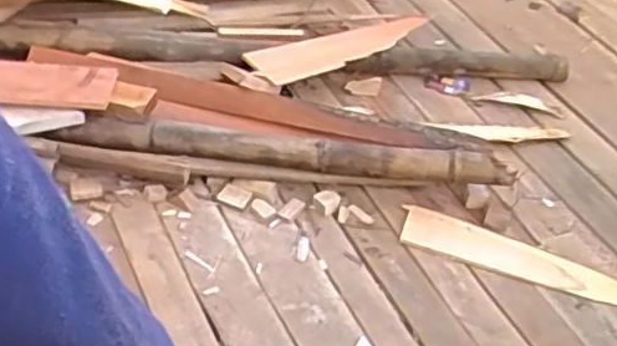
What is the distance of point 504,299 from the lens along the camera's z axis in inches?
56.46

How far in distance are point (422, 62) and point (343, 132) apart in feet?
1.46

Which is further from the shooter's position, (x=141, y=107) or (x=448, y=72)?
(x=448, y=72)

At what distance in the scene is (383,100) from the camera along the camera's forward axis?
188.9cm

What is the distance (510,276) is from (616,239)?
0.922 feet

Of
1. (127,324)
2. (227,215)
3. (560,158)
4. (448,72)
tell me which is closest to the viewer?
(127,324)

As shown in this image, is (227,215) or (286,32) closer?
(227,215)

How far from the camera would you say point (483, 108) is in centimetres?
191.7

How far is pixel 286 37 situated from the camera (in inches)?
74.32

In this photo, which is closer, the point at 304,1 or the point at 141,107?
the point at 141,107

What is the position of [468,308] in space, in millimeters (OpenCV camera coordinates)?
(300, 253, 1410)

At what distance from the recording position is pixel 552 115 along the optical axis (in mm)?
1888

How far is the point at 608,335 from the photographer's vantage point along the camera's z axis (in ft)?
4.62

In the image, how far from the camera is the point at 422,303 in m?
1.43

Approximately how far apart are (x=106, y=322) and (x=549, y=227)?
149.4 centimetres

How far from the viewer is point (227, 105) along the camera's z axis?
5.427 feet

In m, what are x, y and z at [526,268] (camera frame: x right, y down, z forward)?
(0.436, 0.190, 1.504)

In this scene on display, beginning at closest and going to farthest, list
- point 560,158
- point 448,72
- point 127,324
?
point 127,324
point 560,158
point 448,72

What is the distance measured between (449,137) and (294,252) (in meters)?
0.44

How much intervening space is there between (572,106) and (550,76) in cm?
9.7

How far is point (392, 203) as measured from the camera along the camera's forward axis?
5.211ft

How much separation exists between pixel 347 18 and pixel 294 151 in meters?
0.65

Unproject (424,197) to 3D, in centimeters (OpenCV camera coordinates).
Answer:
(24.6, 5.1, 159.7)
